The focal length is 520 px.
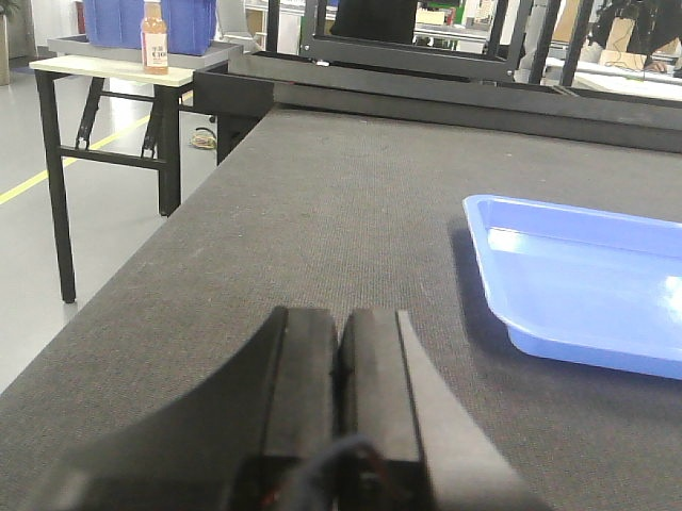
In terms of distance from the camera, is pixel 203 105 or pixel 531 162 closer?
pixel 531 162

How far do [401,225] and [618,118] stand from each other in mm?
624

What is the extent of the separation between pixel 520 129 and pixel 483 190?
0.35 meters

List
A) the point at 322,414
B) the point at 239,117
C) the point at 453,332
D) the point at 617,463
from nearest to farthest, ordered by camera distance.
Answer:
the point at 322,414 → the point at 617,463 → the point at 453,332 → the point at 239,117

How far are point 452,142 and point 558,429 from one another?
63.3 cm

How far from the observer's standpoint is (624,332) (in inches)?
15.60

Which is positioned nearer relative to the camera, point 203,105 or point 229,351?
point 229,351

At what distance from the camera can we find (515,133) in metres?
0.96

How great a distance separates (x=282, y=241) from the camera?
1.594 ft

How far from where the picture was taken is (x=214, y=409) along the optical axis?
0.07 meters

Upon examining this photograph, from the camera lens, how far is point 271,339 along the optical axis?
0.317ft

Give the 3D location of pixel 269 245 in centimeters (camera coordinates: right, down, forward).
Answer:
(-5.4, 1.2, 47.7)

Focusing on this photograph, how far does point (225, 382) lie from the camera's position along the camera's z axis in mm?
83

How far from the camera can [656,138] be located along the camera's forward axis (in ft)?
3.11

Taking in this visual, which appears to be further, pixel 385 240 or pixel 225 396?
pixel 385 240

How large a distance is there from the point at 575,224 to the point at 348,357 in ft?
1.69

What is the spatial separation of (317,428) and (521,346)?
1.022 feet

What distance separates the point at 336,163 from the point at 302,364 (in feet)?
2.12

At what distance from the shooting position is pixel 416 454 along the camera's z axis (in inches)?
2.81

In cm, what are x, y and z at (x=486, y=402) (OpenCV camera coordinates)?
(9.3, 10.1, 31.3)

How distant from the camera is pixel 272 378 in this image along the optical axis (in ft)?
0.28

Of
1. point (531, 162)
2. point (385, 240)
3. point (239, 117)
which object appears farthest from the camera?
point (239, 117)

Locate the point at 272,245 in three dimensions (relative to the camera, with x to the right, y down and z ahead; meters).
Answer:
(-0.051, 0.012, 0.478)
